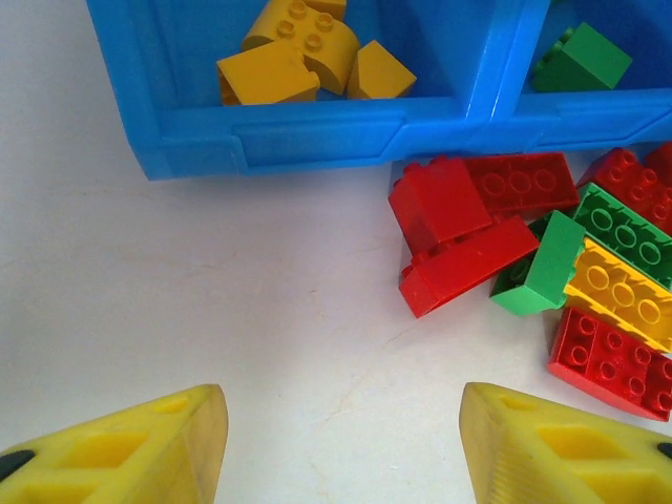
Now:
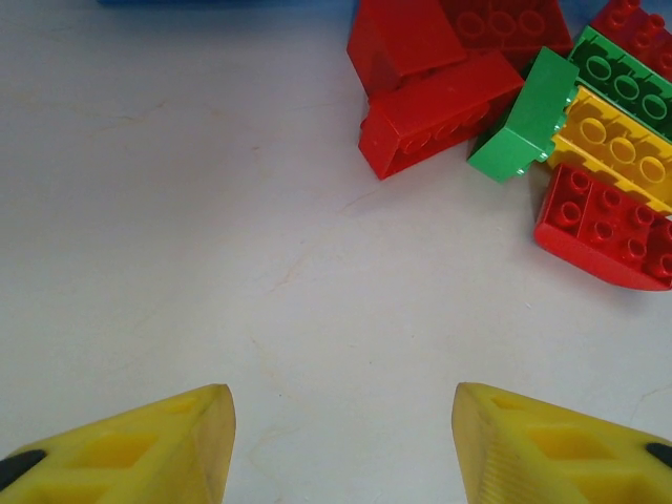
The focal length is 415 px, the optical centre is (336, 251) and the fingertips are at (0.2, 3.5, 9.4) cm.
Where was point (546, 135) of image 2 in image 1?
[559, 290]
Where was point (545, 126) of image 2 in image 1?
[558, 283]
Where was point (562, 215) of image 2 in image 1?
[572, 357]
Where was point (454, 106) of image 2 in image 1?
[482, 269]
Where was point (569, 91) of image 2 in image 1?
[577, 249]
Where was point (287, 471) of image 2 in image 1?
out of view
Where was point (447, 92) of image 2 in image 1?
[477, 257]
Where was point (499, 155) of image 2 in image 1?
[519, 299]
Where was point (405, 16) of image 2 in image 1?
[442, 189]
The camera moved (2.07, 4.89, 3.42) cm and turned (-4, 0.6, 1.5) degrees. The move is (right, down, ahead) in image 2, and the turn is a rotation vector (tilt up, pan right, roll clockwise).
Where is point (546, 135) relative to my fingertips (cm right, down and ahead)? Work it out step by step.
In image 1: (559, 290)
Lens distortion: small
Without the rotation = (559, 290) rotated by (4, -0.6, -1.5) degrees = (553, 255)
Disparity in y = 255 - 135 = 120 px
Pixels from centre = 255 - 251 = 4 px
Depth = (focal length * move down - pixels from centre * move ahead) / disparity = (415 * 4.89 - 4 * 3.42) / 120 = (2029.35 - 13.68) / 120 = 2015.67 / 120 = 16.8 cm
Right of the camera = (x - centre x) * depth / focal length = (546 - 336) * 16.8 / 415 = 8.5 cm
Down from the camera = (y - centre y) * depth / focal length = (135 - 251) * 16.8 / 415 = -4.7 cm
From the fingertips = (right, down, depth) - fingertips = (8.5, -4.7, 16.8) - (0.2, 3.5, 9.4) = (8.3, -8.2, 7.4) cm
Between the fingers? no
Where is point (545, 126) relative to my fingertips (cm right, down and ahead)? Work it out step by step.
In image 1: (558, 283)
Lens distortion: small
Without the rotation = (558, 283) rotated by (4, -0.6, -1.5) degrees = (552, 248)
Disparity in y = 248 - 126 = 122 px
Pixels from centre = 248 - 251 = -3 px
Depth = (focal length * move down - pixels from centre * move ahead) / disparity = (415 * 4.89 - (-3) * 3.42) / 122 = (2029.35 - (-10.26)) / 122 = 2039.61 / 122 = 16.7 cm
Right of the camera = (x - centre x) * depth / focal length = (545 - 336) * 16.7 / 415 = 8.4 cm
Down from the camera = (y - centre y) * depth / focal length = (126 - 251) * 16.7 / 415 = -5.0 cm
From the fingertips = (right, down, depth) - fingertips = (8.4, -5.0, 16.7) - (0.2, 3.5, 9.4) = (8.2, -8.5, 7.3) cm
Between the fingers? no
